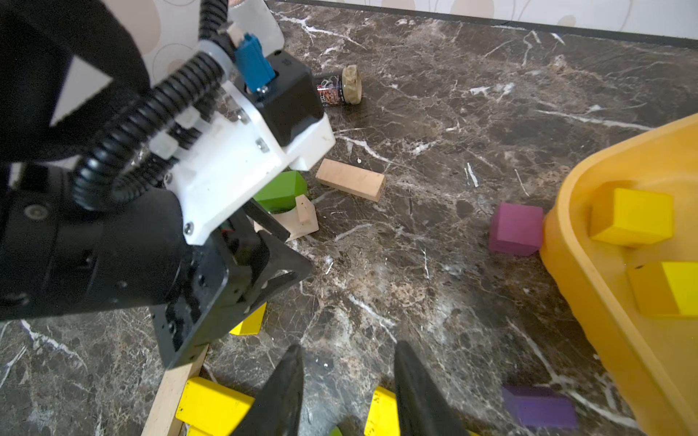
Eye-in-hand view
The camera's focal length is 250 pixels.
> How far ahead, along the approach direction, is the yellow block @ (631, 215) from the gripper fingers? Give it in inches.
3.5 inches along the approach axis.
> What distance along the pointing axis separates the jaws from the yellow cube @ (251, 329)? Give it in inches.
That'd be 4.0 inches.
> Do I correct left or right to get aligned with the yellow cube @ (251, 329)?
Pretty sure it's left.
> State whether the yellow block @ (631, 215) appears left or right of the gripper.
Hmm, right.
> vertical offset, wrist-cam image, gripper line to the yellow block @ (631, 215)
Give it in inches.
Offset is 0.5 inches up.
